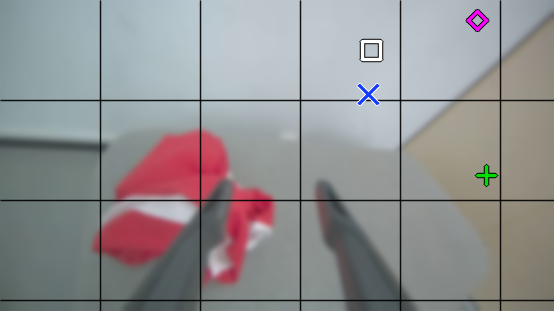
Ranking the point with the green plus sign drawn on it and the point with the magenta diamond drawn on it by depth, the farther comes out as the point with the green plus sign drawn on it.
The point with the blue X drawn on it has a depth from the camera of 64.3 cm.
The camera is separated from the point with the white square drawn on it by 52.4 cm.
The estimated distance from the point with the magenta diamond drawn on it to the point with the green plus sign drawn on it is 48.1 cm.
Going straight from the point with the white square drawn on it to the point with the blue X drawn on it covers 14.6 cm.
